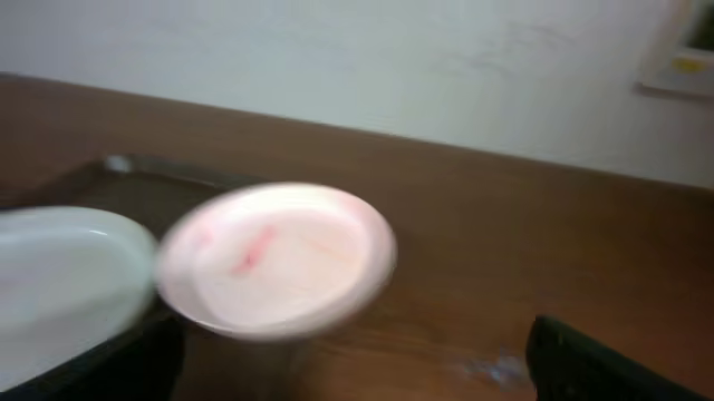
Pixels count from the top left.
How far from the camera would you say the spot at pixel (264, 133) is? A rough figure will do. roughly 557 mm
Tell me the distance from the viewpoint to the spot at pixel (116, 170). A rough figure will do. roughly 416 mm
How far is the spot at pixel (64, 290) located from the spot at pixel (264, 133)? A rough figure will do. roughly 343 mm
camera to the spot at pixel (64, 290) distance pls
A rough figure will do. roughly 270 mm
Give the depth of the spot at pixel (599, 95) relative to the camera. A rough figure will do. roughly 535 mm
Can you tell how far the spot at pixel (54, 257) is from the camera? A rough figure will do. roughly 296 mm
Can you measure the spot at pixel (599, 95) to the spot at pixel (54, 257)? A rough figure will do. roughly 690 mm
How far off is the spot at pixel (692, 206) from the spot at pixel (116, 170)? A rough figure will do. roughly 780 mm
